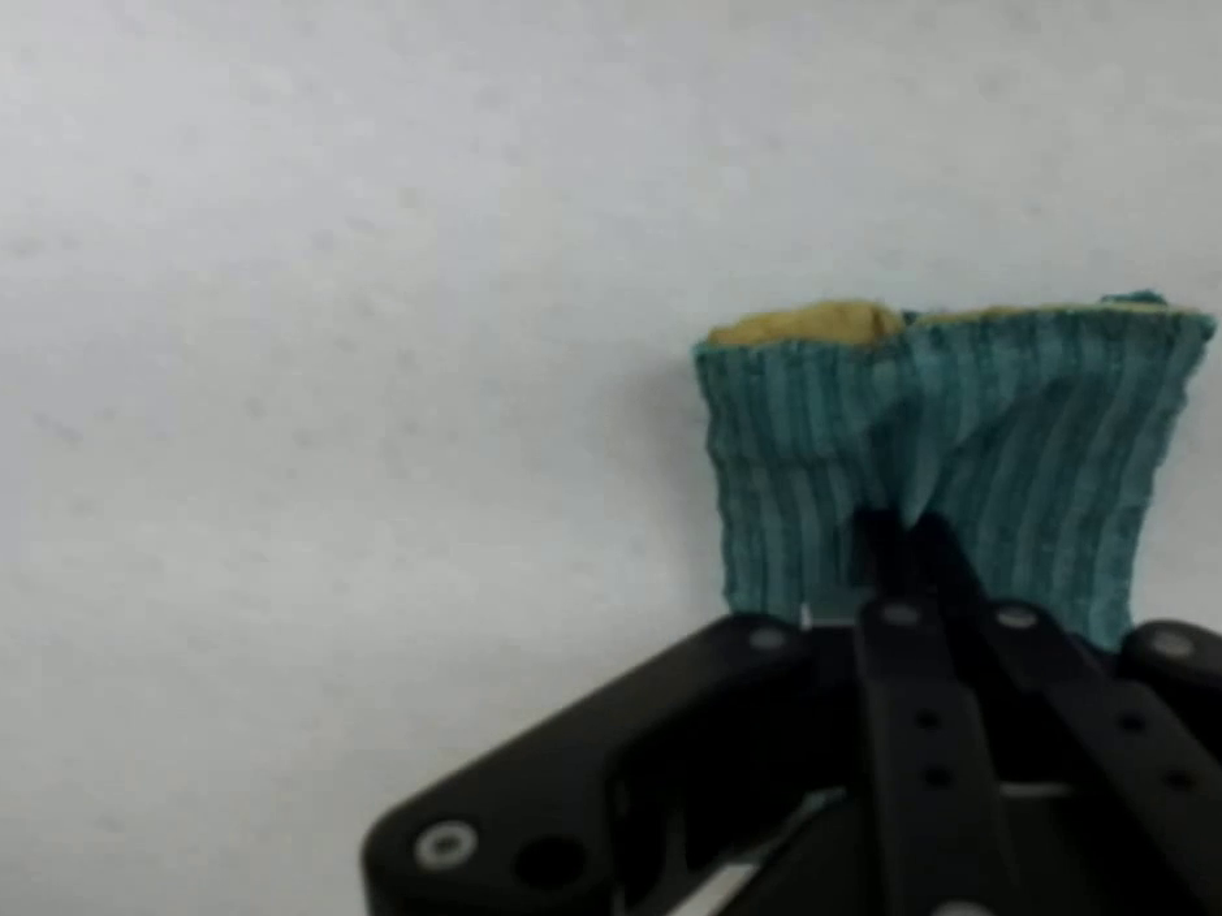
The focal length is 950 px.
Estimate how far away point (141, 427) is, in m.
0.182
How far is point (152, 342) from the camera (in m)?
0.177
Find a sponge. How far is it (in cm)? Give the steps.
Location: (980, 418)
Edges: (717, 481), (1155, 468)
Size in the image = √((1155 − 717)² + (481 − 468)²) = 438 px
Actual size ≈ 7.3 cm
Distance from the camera = focal length × actual size / size in the image = 950 × 7.3 / 438 = 15.8 cm
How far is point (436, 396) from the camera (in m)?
0.177
